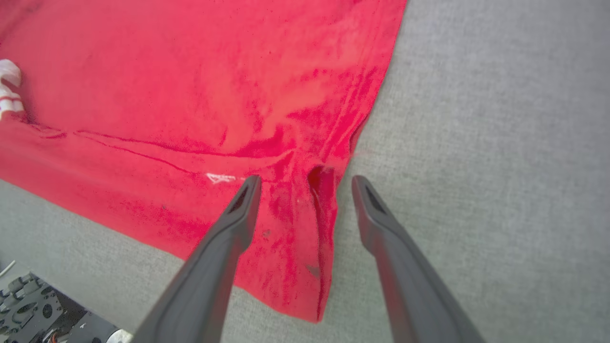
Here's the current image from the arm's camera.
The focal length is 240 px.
Estimate the distance between the camera and the garment @ [190, 85]. Answer in millimetres.
166

Would you say the surface at [407, 68] sits under 200 millimeters away from the camera? Reply YES or NO.
YES.

The surface at [471, 87] or the surface at [71, 36]: which one is nearer the camera?
surface at [471, 87]

